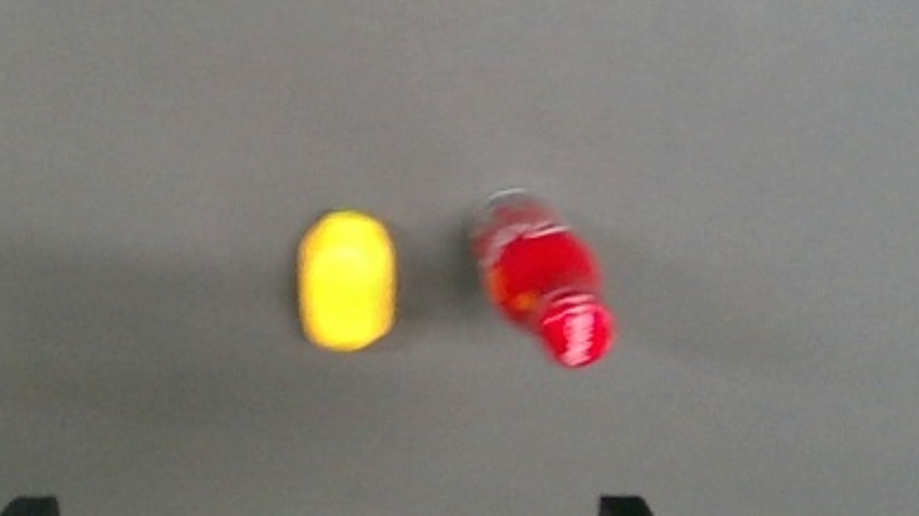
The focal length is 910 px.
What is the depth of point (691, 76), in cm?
52.1
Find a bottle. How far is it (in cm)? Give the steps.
Location: (540, 272)
Endpoints: (506, 318), (581, 243)
Apparent size = sqrt((581 - 506)^2 + (318 - 243)^2) = 106 px
True size: about 5.0 cm
Depth = focal length * true size / apparent size = 910 * 5.0 / 106 = 42.9 cm
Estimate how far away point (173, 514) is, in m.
0.563
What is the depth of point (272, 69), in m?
0.514
